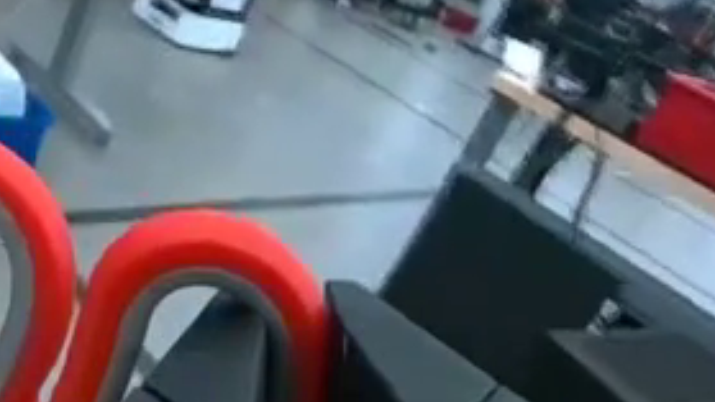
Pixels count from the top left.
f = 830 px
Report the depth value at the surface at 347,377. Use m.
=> 0.09 metres.
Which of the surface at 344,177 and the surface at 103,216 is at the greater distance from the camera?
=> The surface at 344,177.
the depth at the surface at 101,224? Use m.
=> 2.32 metres.
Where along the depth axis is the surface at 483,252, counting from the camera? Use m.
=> 2.53 metres.
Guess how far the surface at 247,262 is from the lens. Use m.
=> 0.09 metres.
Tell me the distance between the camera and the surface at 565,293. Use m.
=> 2.39 metres.
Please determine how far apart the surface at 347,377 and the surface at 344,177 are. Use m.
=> 3.56 metres.
